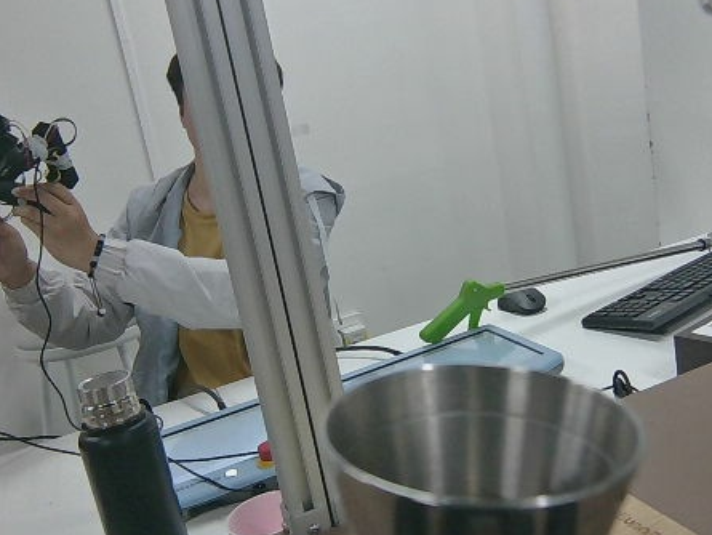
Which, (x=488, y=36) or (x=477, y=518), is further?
(x=488, y=36)

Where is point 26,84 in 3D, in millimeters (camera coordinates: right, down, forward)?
(-962, -537, 2253)

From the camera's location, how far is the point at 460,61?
2.726 meters

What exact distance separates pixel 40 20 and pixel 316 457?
6.783 ft

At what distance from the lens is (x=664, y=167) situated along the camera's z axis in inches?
89.61

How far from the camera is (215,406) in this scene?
119.9 cm

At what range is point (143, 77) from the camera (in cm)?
235.4

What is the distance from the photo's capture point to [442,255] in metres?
2.825

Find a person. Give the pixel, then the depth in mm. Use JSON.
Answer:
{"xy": [199, 284], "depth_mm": 1209}

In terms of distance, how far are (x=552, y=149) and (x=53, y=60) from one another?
1.631 meters

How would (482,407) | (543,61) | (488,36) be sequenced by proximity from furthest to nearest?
1. (488,36)
2. (543,61)
3. (482,407)

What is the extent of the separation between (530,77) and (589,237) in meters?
0.599

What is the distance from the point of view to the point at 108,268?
1178mm

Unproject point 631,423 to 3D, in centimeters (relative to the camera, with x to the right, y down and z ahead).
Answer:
(6.7, 3.8, 17.7)

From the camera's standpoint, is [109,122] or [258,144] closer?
[258,144]

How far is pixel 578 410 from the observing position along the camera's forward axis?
0.187 meters

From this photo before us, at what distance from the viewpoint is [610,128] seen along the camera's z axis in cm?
235.7

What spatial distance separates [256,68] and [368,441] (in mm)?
395
